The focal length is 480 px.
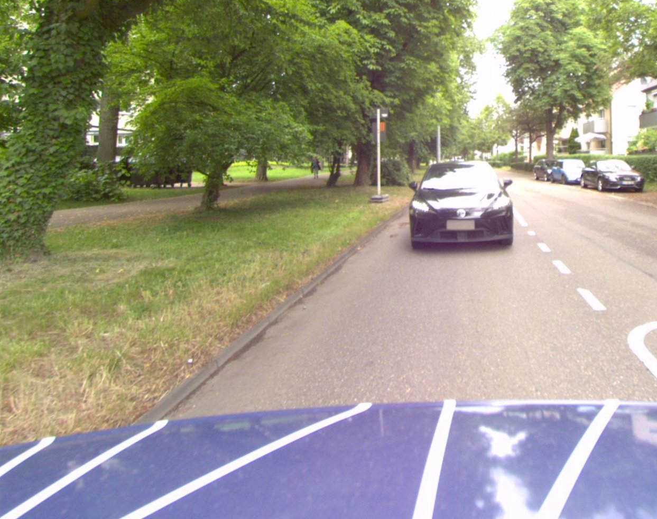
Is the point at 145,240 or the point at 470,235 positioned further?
the point at 145,240

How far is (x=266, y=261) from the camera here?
7.48 m

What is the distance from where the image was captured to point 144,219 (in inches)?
514

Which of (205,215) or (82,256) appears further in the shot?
(205,215)

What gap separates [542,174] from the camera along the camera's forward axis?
28736 mm

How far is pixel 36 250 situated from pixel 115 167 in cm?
414

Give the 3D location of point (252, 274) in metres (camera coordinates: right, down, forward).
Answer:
(-0.88, 0.15, 6.83)

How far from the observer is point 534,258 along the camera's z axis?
7527 mm

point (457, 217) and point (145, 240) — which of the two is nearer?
point (457, 217)

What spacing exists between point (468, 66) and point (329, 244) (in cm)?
4645

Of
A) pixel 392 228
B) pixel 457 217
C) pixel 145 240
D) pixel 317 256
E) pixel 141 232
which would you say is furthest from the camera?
pixel 392 228

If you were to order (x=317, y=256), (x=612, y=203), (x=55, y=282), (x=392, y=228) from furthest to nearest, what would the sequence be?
(x=612, y=203) > (x=392, y=228) > (x=317, y=256) > (x=55, y=282)

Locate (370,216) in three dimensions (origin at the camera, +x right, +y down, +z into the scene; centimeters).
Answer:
(117, -110, 1268)

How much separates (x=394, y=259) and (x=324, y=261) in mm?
1579

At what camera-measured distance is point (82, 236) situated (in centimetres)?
1077

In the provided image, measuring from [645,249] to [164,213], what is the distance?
12098mm

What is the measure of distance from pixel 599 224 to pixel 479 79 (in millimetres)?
41960

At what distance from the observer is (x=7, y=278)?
6.45 meters

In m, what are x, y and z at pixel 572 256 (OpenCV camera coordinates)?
(4.05, 0.03, 7.47)

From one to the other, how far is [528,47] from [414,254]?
95.0 feet

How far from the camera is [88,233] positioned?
11034mm

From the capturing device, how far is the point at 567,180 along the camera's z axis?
23.3 m

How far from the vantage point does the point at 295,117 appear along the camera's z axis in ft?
38.0
